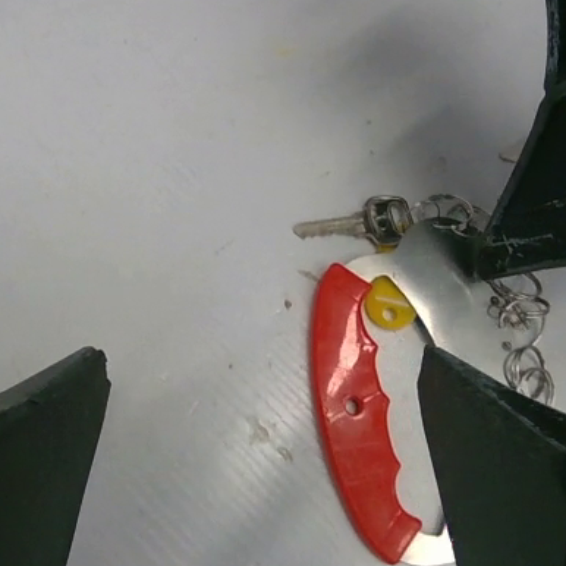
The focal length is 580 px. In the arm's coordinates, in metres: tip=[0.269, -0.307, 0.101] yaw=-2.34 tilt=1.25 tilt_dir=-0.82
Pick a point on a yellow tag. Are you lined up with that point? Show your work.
Yellow tag: at (389, 308)
Where the gripper would land if lowered straight down: (235, 410)
Error right in the picture ≈ 0.064 m
Error up in the picture ≈ 0.045 m
Picture right, in the arm's axes = (cos(yaw), sin(yaw)) = (cos(-2.34), sin(-2.34)) = (-0.696, -0.718)
Picture up, in the arm's axes = (-sin(yaw), cos(yaw)) = (0.718, -0.696)
Move = error right × picture right + error up × picture up = 0.064 × (-0.696, -0.718) + 0.045 × (0.718, -0.696) = (-0.012, -0.077) m
New position = tip + move = (0.269, -0.307) + (-0.012, -0.077) = (0.257, -0.384) m
Length of the move = √((-0.012)² + (-0.077)²) = 0.078 m
Lined up (within 0.02 m)? 0.078 ≥ 0.02, so no
